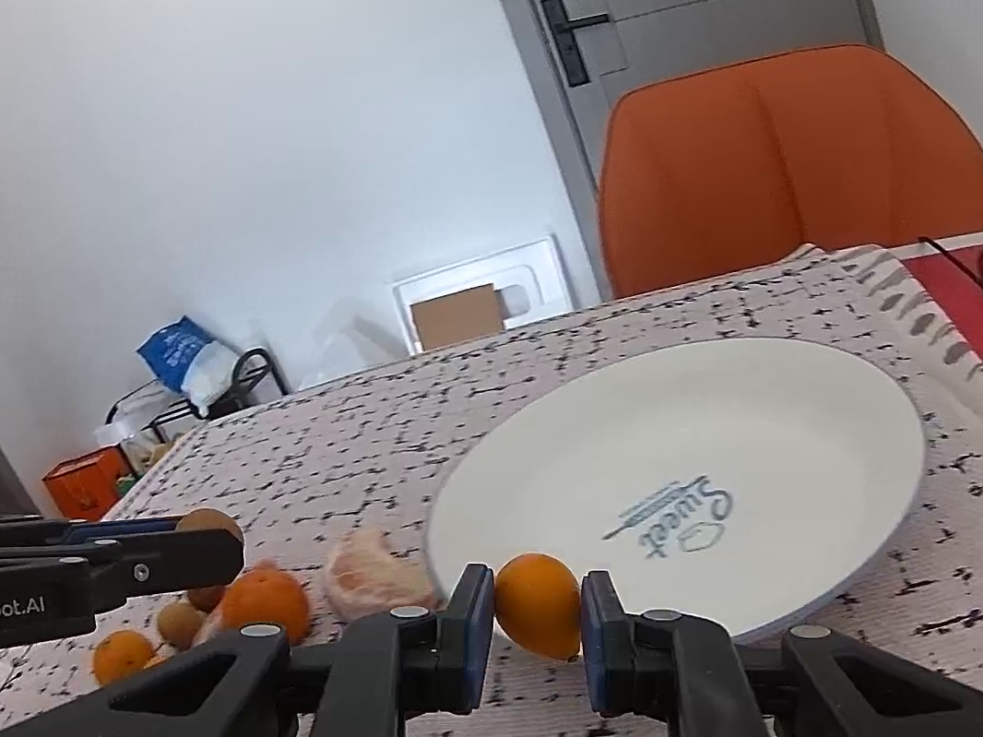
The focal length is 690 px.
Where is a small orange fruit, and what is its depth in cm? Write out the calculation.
Position in the image: (538, 605)
Endpoints: (538, 553), (538, 654)
Apparent span = 654 - 553 = 101 px
Real span ≈ 2.0 cm
Distance from the camera = focal length * real span / apparent span = 690 * 2.0 / 101 = 13.7 cm
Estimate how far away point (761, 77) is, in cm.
74.5
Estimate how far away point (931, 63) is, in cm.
117.0
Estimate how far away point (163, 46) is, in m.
1.57
